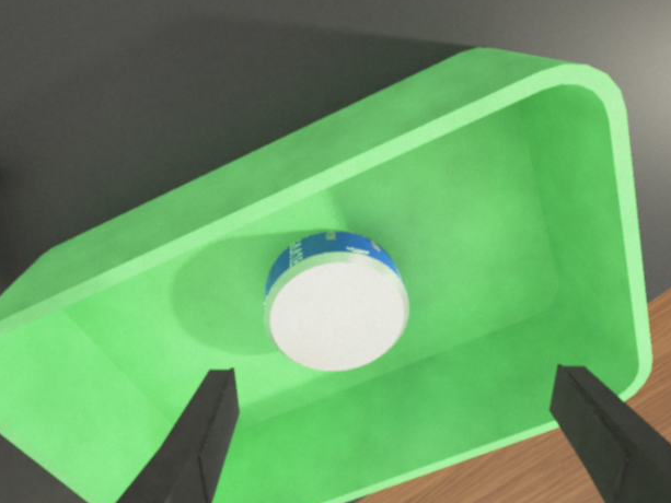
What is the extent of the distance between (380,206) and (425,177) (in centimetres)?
3.0

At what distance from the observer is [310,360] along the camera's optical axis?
0.869 ft

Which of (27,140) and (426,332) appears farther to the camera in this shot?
(426,332)

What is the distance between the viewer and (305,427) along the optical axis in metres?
0.31

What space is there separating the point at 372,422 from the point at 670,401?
166.3cm

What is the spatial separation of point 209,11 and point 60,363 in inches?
8.30

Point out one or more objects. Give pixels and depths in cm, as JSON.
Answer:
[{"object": "bin", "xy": [464, 245], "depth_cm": 27.7}, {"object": "can", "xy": [334, 301], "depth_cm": 24.6}]

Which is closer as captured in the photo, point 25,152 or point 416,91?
point 416,91

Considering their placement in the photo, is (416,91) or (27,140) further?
(27,140)

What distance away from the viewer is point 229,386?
12.4cm

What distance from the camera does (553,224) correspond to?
0.862ft

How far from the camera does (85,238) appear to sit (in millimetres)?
239

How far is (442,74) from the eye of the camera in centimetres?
20.5

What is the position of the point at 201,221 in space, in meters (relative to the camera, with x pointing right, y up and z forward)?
(-0.054, 0.012, 0.177)

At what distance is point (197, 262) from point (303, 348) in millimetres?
82

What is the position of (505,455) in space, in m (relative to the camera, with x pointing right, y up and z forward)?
(0.591, -0.712, 1.544)

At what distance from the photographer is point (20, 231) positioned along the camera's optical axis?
0.817 feet

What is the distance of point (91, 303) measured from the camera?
0.27 m
